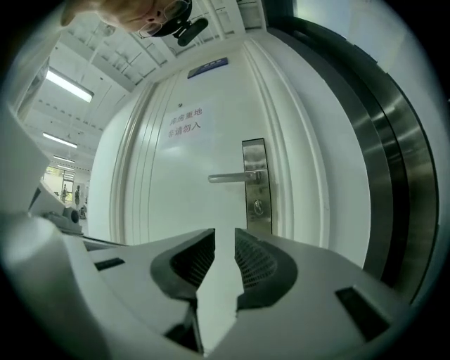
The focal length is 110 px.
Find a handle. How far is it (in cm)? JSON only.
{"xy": [250, 176], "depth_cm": 24.9}
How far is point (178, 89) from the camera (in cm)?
55.4
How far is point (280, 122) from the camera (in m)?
0.270
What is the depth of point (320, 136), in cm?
23.0
